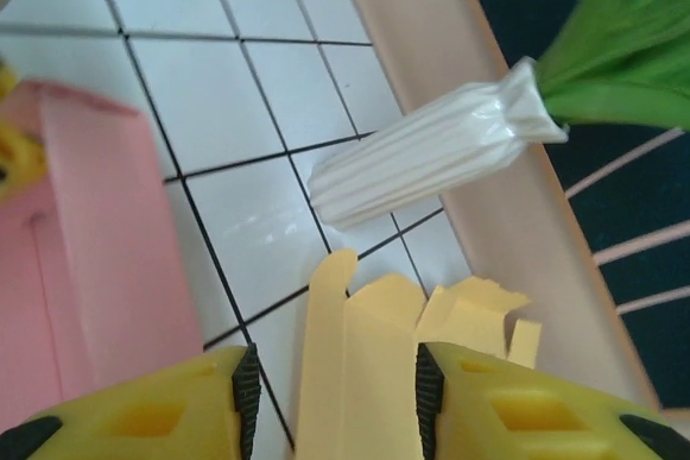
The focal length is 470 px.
How deep is the pink paper box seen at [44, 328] relative to the fingertips, in the gripper's pointing direction, in millimeters?
95 millimeters

On which side, left or right, of the fingers is the pink paper box?
left

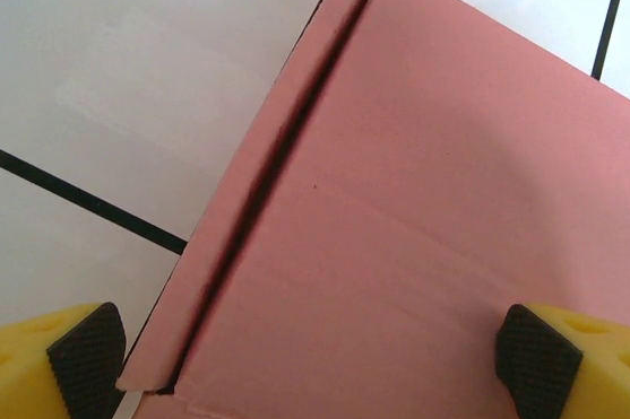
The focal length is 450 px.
How deep is the pink paper box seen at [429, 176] relative to the fingertips, in the gripper's pointing direction, in millimeters?
16 millimeters

On which side, left or right, of the fingers is the pink paper box?
right

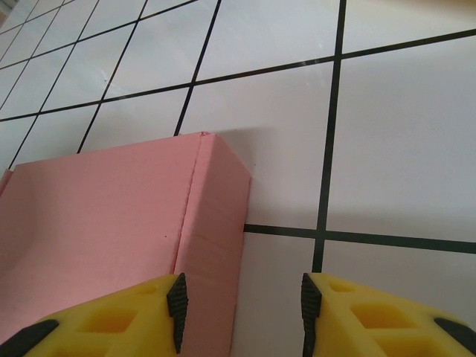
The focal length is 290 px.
How deep is the pink paper box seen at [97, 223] relative to the fingertips, in the gripper's pointing direction, in millimeters?
39 millimeters

On which side, left or right, of the fingers is the pink paper box?
left

